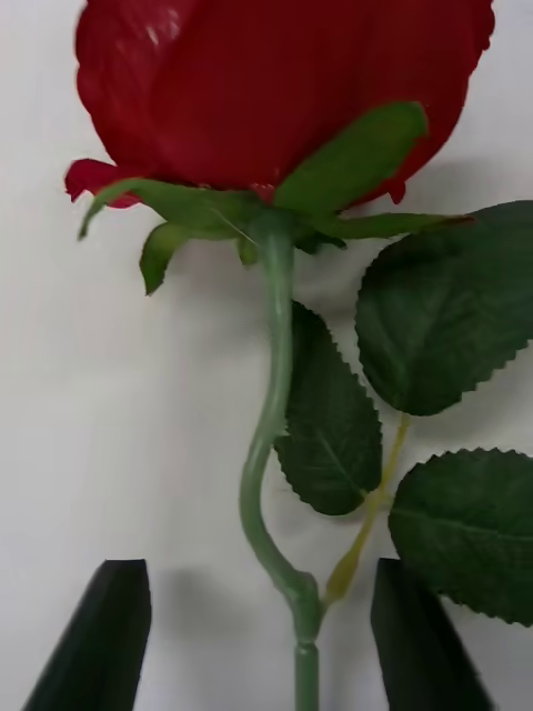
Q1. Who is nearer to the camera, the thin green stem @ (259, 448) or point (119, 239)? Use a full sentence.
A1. Looking at the thin green stem @ (259, 448) and point (119, 239), the camera sits closer to the thin green stem @ (259, 448).

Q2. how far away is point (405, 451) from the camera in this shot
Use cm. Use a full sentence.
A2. The photo places point (405, 451) at a depth of 11.6 cm.

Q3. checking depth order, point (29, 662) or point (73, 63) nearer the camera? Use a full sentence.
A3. Checking point (29, 662) against point (73, 63), the one with less depth is point (29, 662).

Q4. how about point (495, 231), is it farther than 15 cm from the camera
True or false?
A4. False.

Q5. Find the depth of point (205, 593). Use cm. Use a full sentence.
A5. The photo places point (205, 593) at a depth of 11.7 cm.

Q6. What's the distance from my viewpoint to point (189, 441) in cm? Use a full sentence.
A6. Point (189, 441) appears at a camera distance of 12.3 cm.

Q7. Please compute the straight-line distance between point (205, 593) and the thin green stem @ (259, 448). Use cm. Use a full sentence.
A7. The real-world distance between point (205, 593) and the thin green stem @ (259, 448) is approximately 4.3 cm.

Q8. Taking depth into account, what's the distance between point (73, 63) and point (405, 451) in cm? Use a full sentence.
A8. Measured point to point, point (73, 63) and point (405, 451) are 16.2 cm apart.

